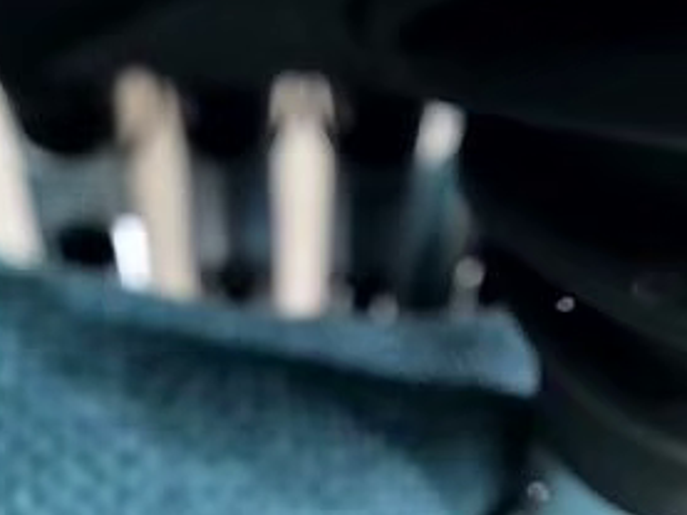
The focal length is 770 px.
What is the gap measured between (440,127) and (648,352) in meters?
0.04

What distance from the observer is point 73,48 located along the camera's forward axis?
0.09 metres

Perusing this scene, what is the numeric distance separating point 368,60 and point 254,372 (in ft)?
0.11

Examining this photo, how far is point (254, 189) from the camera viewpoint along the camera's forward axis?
0.10 m

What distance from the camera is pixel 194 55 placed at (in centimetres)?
9.0

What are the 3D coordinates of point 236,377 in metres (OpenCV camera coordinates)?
(-0.012, 0.014, 0.088)

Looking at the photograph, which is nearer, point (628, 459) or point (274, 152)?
point (628, 459)

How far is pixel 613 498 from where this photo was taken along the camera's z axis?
0.08 meters

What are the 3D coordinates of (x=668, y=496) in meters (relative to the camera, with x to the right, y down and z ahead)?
(0.032, 0.023, 0.074)

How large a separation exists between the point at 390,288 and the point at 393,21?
43mm

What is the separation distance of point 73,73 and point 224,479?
4.8 centimetres

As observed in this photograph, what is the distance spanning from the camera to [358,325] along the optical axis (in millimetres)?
96

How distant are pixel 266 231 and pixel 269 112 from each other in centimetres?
1.4

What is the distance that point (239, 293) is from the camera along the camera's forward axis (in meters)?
0.10

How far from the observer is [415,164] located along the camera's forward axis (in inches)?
4.10

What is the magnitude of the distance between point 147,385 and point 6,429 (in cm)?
1.5

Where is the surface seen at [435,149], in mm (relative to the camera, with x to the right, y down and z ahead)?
(12, -13, 104)

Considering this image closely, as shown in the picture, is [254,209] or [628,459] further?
[254,209]

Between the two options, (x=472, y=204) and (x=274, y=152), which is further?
(x=274, y=152)

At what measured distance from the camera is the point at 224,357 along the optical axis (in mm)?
88

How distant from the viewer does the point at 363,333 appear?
0.10 m
